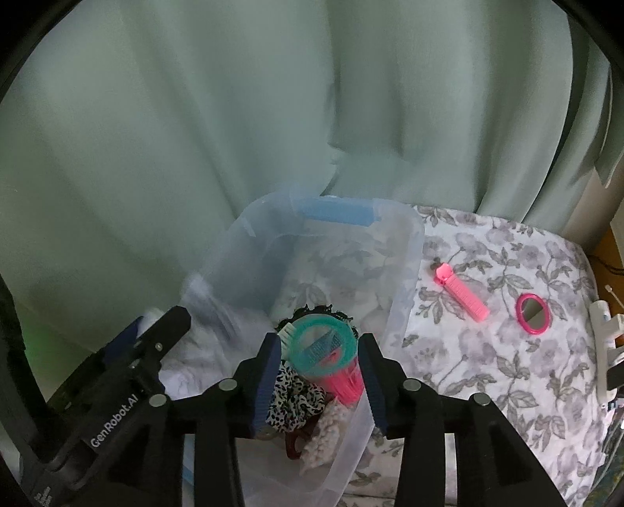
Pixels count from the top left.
**quick q: point (342,183) farther from cam than point (467,120)?**
yes

**Which one's further back, point (145,172) or point (481,322)? Tell me briefly.**
Checking point (145,172) against point (481,322), the farther from the camera turns out to be point (481,322).

**I want to know how far point (185,171) is from the camera. Tell me briefly.**
Relative to the camera, point (185,171) sits at a depth of 255 mm.

**Tell me the distance between point (467,120) and point (239,270). Tell me briefly.**
The straight-line distance between point (467,120) and point (239,270) is 392 mm.

**Point (239,270) — depth? Tell me briefly.**
The depth of point (239,270) is 282 mm.

**Quick one: depth of point (435,340)? Tell me briefly.**
The estimated depth of point (435,340) from the camera is 277 mm.

